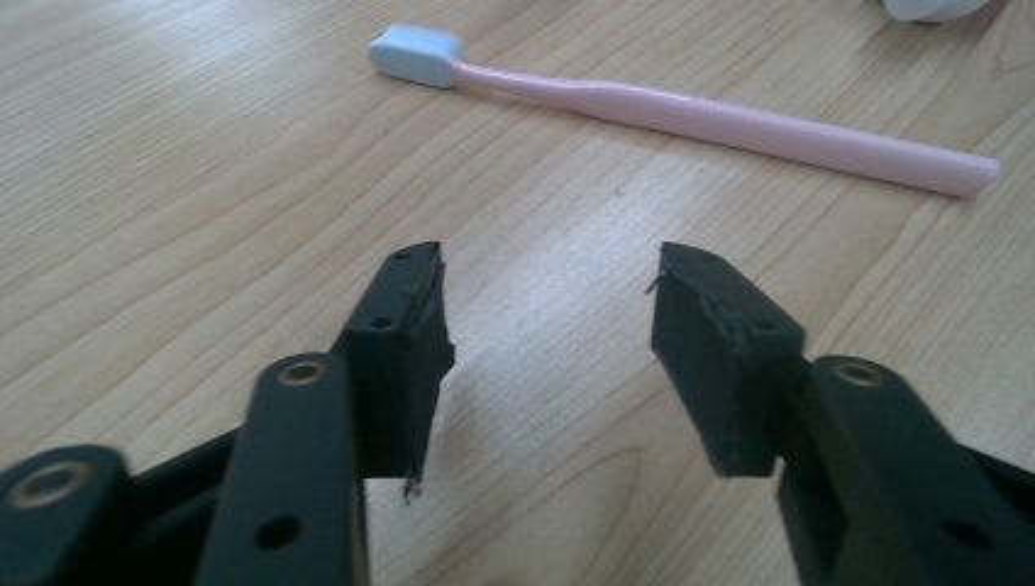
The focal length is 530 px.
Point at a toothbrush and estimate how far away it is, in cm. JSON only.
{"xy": [684, 113], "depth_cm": 16.0}
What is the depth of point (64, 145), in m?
0.163
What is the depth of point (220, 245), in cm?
14.8
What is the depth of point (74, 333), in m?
0.136
